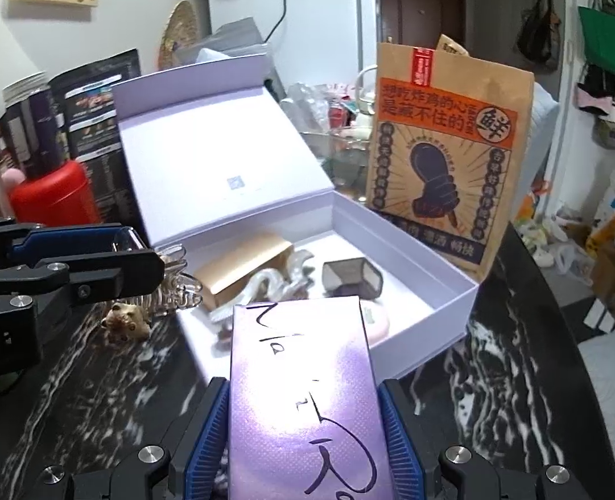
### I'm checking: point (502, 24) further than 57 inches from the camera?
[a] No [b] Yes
[b]

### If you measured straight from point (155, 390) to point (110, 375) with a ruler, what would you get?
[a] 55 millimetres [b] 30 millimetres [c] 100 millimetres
[a]

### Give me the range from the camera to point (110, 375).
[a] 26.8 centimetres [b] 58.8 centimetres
[a]

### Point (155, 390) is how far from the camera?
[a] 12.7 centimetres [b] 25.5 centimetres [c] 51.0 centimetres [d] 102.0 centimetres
[b]

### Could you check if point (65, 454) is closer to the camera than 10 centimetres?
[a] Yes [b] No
[b]

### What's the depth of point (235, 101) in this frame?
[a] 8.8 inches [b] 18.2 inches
[b]

